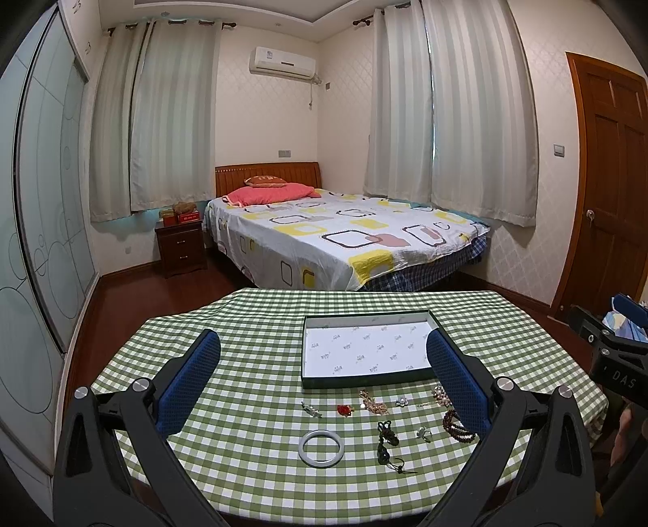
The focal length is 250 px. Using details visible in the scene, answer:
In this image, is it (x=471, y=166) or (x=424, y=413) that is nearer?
(x=424, y=413)

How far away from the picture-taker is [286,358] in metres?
0.51

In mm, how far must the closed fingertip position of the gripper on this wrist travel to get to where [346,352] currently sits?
430

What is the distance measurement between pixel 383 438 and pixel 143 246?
8.699 feet

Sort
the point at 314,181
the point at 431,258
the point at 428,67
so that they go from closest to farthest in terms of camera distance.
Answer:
the point at 431,258, the point at 428,67, the point at 314,181

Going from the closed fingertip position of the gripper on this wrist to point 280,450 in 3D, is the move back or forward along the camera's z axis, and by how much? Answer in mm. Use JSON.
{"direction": "forward", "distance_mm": 167}

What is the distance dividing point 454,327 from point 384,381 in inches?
11.39

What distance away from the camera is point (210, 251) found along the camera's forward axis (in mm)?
2476

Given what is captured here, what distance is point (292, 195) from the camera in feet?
7.82

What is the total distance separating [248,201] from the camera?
7.095 ft

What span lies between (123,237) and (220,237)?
1118 millimetres

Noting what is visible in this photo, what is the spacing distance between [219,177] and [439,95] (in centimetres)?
226.2

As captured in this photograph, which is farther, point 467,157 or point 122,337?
point 467,157

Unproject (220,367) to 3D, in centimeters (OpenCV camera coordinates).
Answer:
(-22.2, 22.5, 46.8)

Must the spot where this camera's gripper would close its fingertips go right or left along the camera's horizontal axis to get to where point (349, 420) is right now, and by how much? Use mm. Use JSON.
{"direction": "right", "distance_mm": 42}

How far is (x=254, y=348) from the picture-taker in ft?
1.75

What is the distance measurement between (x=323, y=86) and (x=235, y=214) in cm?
221.4

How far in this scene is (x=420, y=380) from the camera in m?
0.43

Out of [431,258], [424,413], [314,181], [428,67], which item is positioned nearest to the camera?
[424,413]

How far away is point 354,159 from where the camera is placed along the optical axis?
2.67 meters

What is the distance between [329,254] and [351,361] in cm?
47.9

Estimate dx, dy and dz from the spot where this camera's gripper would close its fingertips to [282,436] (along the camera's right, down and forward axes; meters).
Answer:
(-0.067, 0.244, 0.193)

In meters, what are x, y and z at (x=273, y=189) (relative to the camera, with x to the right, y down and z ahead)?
(-0.505, -0.721, 2.379)

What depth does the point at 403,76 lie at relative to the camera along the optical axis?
1.77 m

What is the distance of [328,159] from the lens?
2.98m

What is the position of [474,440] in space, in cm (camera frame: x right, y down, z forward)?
(24.9, 29.5, 27.7)

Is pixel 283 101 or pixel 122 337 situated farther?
pixel 283 101
